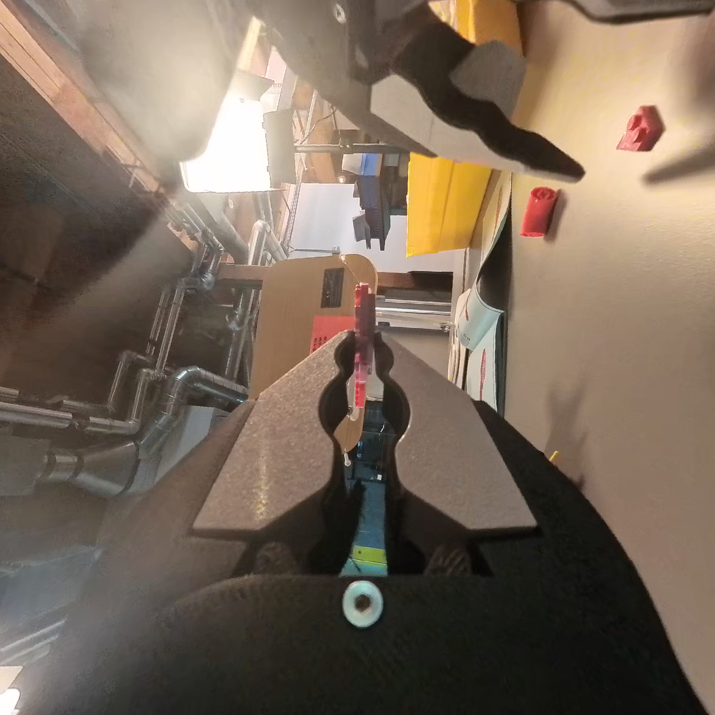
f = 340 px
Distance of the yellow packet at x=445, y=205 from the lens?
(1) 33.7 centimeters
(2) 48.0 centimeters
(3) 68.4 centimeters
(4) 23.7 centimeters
(2)
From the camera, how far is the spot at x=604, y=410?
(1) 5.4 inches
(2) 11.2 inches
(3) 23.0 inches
(1)
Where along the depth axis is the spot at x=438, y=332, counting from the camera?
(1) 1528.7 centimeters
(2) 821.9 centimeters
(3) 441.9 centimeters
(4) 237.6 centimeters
(3)
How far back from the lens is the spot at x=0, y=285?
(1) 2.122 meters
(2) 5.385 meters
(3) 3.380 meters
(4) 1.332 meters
(1)
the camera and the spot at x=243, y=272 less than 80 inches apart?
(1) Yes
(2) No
(2)
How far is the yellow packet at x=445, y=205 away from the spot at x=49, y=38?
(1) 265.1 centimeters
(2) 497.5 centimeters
(1)
